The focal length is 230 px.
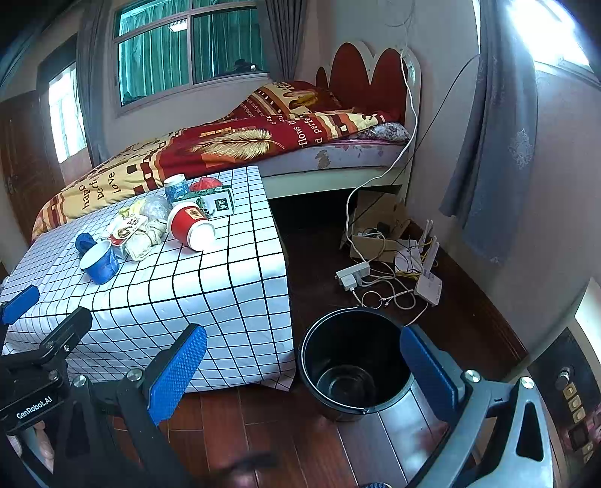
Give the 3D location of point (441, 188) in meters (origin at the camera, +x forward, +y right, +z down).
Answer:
(0.837, 0.601, -0.304)

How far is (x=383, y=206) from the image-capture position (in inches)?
42.60

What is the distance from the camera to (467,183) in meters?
0.562

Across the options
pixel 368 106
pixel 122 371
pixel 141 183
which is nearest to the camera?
pixel 122 371

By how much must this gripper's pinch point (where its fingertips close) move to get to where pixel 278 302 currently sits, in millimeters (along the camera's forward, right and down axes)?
(244, -41, 36)

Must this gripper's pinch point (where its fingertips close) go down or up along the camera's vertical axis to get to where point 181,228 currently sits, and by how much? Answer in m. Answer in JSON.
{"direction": "up", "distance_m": 0.085}

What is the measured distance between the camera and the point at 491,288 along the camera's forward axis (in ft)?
2.164

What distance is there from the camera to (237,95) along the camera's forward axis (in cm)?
168.8

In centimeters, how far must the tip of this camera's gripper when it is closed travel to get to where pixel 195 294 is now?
24.7

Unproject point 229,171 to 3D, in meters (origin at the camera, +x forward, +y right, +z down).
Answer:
(0.696, -0.243, -0.285)

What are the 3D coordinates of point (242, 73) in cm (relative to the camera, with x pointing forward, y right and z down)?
(162.3, -58.4, -177.4)

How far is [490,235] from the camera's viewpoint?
48.2cm

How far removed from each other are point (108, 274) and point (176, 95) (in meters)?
2.127

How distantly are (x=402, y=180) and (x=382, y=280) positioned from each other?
1.719 ft

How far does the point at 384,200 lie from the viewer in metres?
1.068

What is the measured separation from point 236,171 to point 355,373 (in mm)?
719

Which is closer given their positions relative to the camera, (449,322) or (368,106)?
(449,322)

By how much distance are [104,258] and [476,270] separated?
1.133 metres

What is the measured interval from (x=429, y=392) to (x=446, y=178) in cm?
98.6

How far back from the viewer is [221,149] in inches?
28.12

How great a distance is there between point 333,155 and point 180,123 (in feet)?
5.709

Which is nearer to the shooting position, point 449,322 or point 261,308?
point 261,308

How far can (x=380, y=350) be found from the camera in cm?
52.8

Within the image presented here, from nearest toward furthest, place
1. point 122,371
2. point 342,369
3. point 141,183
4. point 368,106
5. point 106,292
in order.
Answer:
point 106,292
point 122,371
point 342,369
point 141,183
point 368,106

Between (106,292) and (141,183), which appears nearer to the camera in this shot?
(106,292)

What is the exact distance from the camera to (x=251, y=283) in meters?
0.336

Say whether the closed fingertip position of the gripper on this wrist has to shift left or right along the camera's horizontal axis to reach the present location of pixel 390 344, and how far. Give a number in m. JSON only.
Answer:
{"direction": "right", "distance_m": 0.206}
